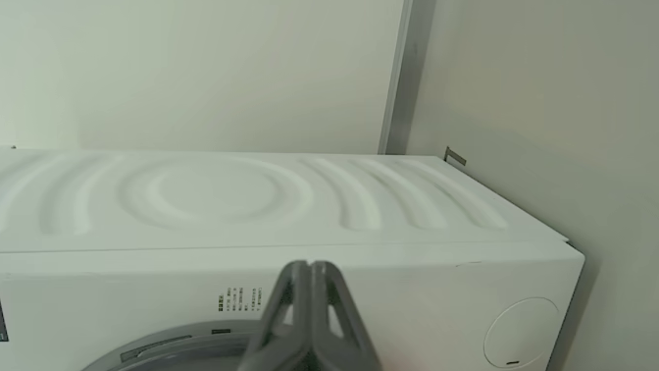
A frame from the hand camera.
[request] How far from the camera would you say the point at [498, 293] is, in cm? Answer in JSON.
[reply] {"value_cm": 38.7}
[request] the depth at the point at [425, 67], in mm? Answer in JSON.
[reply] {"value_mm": 707}
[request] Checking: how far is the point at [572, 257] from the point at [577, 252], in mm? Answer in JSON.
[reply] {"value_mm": 11}
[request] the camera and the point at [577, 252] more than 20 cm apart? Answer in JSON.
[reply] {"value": true}
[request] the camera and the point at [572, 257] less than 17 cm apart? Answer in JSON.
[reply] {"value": false}
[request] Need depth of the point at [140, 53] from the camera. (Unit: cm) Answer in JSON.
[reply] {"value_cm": 61.8}
